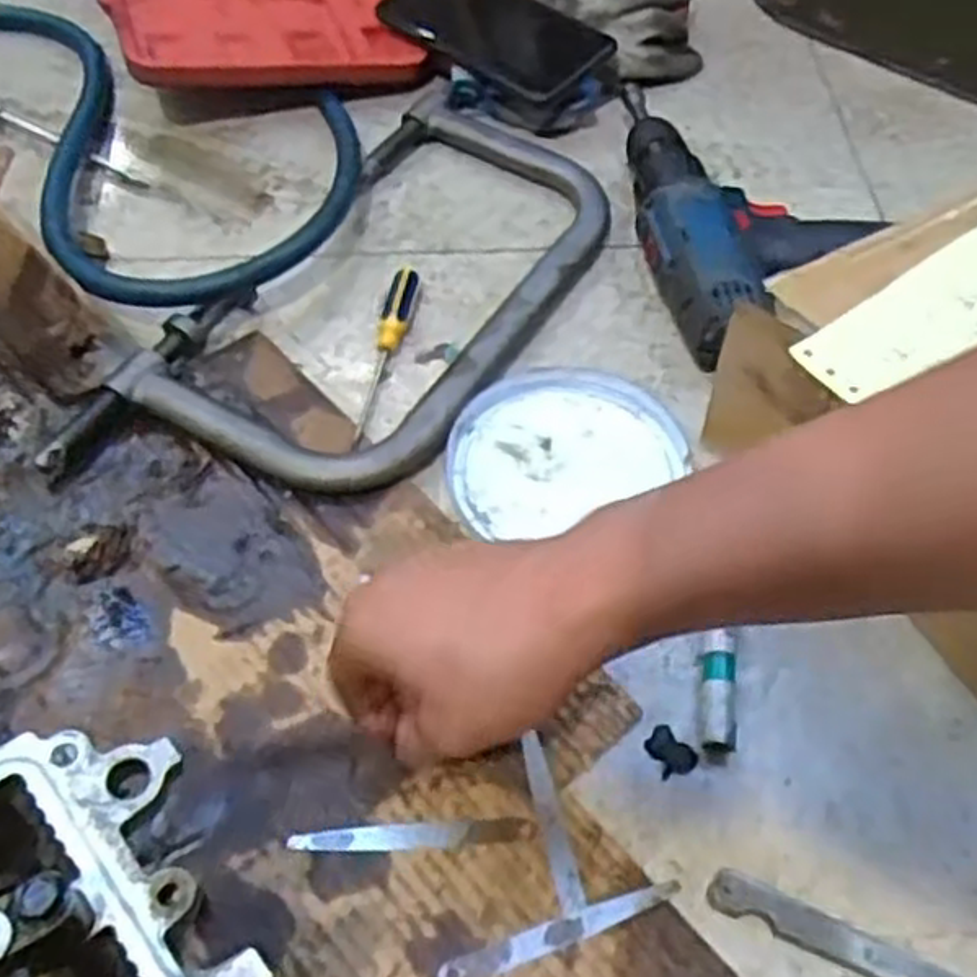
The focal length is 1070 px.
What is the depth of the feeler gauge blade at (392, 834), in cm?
43.0
